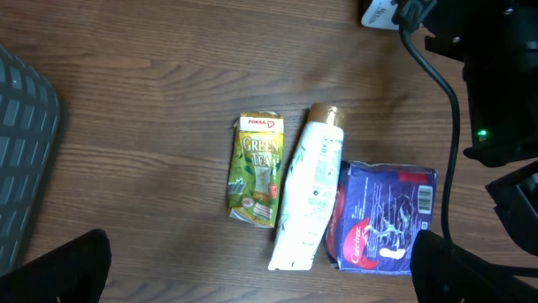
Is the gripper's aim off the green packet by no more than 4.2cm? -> No
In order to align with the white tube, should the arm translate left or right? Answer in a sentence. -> I'd say right.
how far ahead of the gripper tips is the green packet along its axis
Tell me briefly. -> 22.1cm more.
